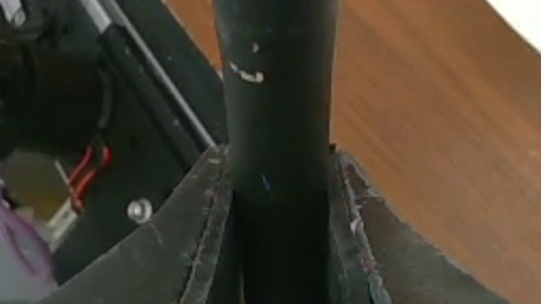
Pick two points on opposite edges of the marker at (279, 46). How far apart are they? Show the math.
Physical size ≈ 1.4 cm
Edges: (221, 46), (332, 46)
Size in pixels = 332 − 221 = 111 px
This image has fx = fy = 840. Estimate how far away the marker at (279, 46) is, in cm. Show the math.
Distance from the camera = focal length × physical size / size in pixels = 840 × 1.4 / 111 = 10.6 cm
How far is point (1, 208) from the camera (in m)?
0.517
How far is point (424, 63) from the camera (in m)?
0.403
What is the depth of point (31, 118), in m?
0.440
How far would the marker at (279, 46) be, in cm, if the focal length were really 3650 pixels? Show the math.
Distance from the camera = focal length × physical size / size in pixels = 3650 × 1.4 / 111 = 46.0 cm
